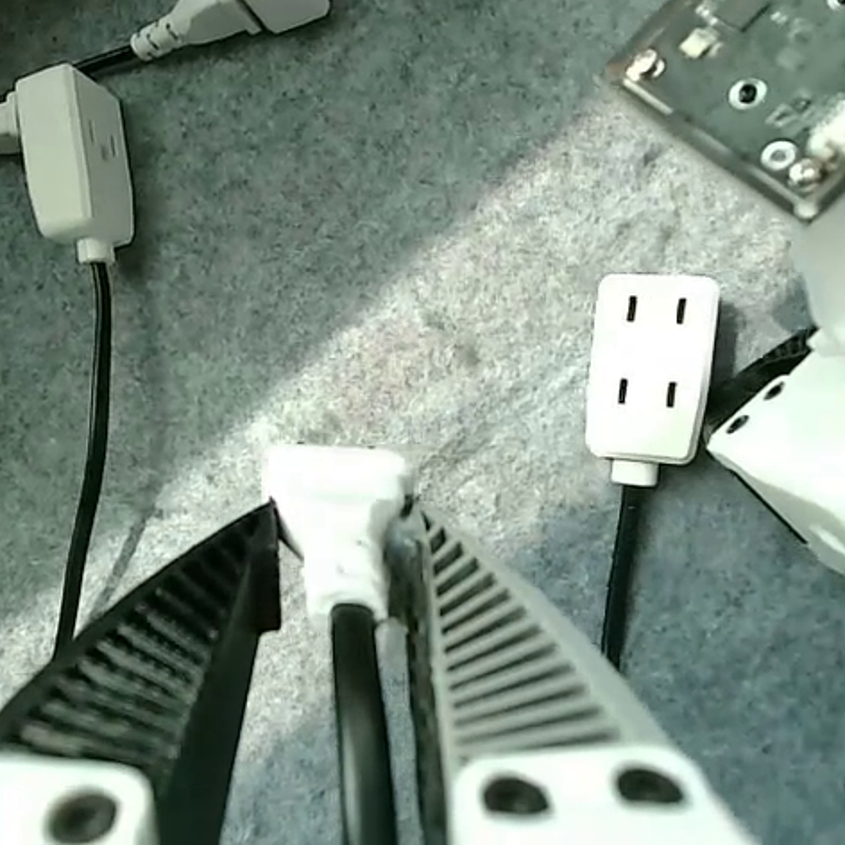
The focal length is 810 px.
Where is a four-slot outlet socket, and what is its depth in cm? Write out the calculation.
Location: (650, 371)
Edge pixels: (641, 462), (660, 274)
Apparent size = sqrt((660 - 641)^2 + (462 - 274)^2) = 189 px
Actual size ≈ 5.2 cm
Distance from the camera = focal length * actual size / apparent size = 810 * 5.2 / 189 = 22.3 cm
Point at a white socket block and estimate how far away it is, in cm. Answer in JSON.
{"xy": [79, 156], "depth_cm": 23.2}
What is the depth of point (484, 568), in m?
0.110
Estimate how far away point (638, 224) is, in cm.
23.1
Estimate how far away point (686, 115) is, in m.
0.135
